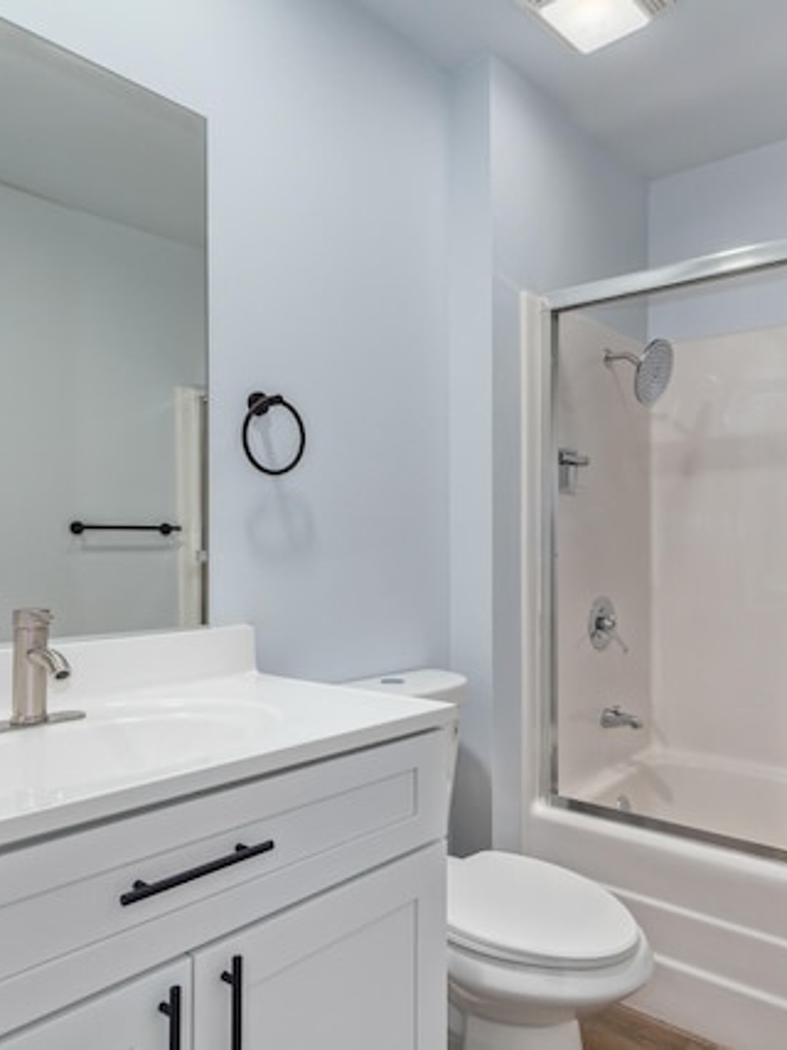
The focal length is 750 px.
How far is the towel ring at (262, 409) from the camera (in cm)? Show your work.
Edges: (273, 393), (273, 477)
True size ≈ 17.4 cm
Apparent size = 477 − 393 = 84 px
Depth = focal length × true size ÷ apparent size = 750 × 17.4 ÷ 84 = 155.4 cm
